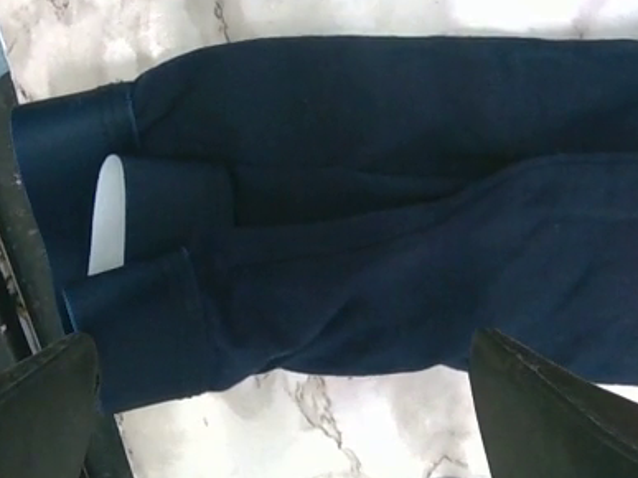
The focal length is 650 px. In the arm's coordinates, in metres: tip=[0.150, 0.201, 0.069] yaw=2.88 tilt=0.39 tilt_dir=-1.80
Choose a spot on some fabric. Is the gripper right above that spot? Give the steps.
Fabric: pixel (345, 205)
Where the gripper would land: (284, 303)
Offset right in the image: about 0.015 m
Offset up in the image: about 0.020 m
Image right, in the arm's axes = (cos(yaw), sin(yaw)) = (cos(2.88), sin(2.88)) = (-0.966, 0.259)
Image up, in the arm's axes = (-sin(yaw), cos(yaw)) = (-0.259, -0.966)
Move = offset right * image right + offset up * image up = 0.015 * (-0.966, 0.259) + 0.020 * (-0.259, -0.966) = (-0.020, -0.015) m
Target = tip + move = (0.150, 0.201) + (-0.020, -0.015) = (0.130, 0.186) m
Length of the move = sqrt((-0.020)^2 + (-0.015)^2) = 0.025 m
Lined up (within 0.02 m)? 0.025 >= 0.02, so no
